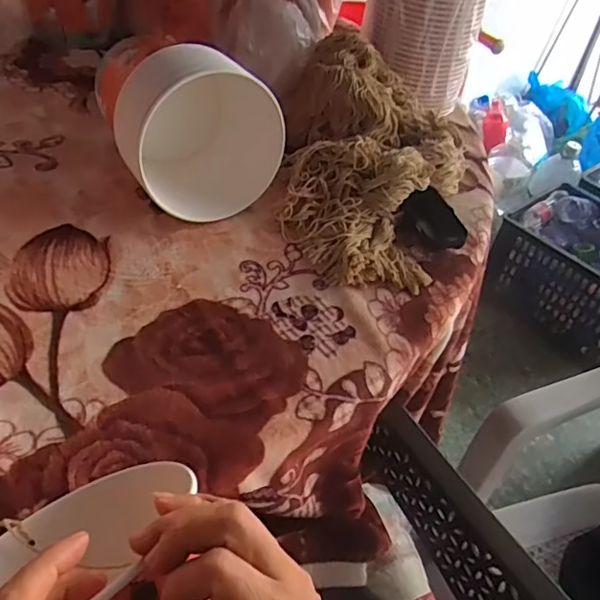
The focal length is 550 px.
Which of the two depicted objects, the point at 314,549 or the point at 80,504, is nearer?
the point at 80,504

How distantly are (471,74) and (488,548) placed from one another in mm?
2508

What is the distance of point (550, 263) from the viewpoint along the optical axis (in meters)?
1.49

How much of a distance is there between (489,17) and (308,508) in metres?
2.55

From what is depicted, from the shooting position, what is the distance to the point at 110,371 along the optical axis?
0.47 meters

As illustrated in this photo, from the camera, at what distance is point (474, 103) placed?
2.06m

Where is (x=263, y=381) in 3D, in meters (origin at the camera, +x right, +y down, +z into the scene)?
(-0.032, 0.070, 0.473)

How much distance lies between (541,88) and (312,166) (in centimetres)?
213.5

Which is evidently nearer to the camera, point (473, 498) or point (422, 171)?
point (473, 498)

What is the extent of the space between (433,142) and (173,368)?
1.433ft

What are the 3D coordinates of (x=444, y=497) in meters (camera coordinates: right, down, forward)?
(0.138, 0.189, 0.527)

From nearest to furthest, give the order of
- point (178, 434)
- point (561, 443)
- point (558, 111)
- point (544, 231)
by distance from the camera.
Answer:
point (178, 434)
point (561, 443)
point (544, 231)
point (558, 111)

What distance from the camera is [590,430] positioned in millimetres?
1406

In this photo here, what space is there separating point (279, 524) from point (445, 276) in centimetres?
30.6

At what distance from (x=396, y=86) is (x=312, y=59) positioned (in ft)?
0.39

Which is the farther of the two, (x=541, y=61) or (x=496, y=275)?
(x=541, y=61)

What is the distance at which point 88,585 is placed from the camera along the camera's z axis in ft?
0.84

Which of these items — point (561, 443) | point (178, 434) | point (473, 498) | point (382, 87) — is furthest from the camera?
point (561, 443)

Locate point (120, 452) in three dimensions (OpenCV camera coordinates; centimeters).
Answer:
(-13.6, 11.5, 41.7)

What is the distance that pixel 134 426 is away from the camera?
0.44m

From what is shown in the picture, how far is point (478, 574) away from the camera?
496mm

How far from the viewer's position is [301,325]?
20.81 inches

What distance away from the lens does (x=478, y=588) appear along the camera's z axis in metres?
0.50
